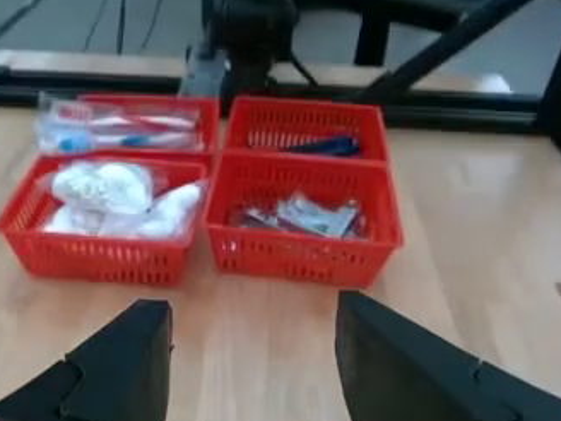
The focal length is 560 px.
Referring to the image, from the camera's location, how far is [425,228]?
1.758 feet

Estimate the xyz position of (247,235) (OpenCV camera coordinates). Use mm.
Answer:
(-27, 19, 424)

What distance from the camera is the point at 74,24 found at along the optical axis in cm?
319.8

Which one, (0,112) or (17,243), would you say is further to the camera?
(0,112)

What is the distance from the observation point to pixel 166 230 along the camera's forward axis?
1.348 feet

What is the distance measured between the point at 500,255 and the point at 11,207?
1.373 feet

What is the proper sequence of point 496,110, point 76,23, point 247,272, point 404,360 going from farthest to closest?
point 76,23, point 496,110, point 247,272, point 404,360

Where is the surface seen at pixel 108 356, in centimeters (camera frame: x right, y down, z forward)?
(-2.3, 2.0, 7.3)

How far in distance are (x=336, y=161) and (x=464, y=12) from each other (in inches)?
20.48

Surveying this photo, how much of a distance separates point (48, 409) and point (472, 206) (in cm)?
55.8

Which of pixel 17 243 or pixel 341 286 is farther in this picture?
pixel 341 286

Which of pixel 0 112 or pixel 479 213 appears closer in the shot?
pixel 479 213

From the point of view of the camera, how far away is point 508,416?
64 millimetres

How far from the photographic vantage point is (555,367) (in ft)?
1.386

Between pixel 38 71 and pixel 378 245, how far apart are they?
0.526m

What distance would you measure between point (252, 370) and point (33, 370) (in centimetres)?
15.3

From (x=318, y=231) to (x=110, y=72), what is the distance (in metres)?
0.433

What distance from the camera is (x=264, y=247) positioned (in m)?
0.432

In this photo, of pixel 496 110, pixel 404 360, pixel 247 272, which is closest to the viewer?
pixel 404 360

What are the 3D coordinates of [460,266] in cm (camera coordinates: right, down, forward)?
(15.1, 4.7, 49.9)

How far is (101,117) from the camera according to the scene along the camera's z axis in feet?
1.646

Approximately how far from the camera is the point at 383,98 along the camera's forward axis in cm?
67.0

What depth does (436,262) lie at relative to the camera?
50.0cm
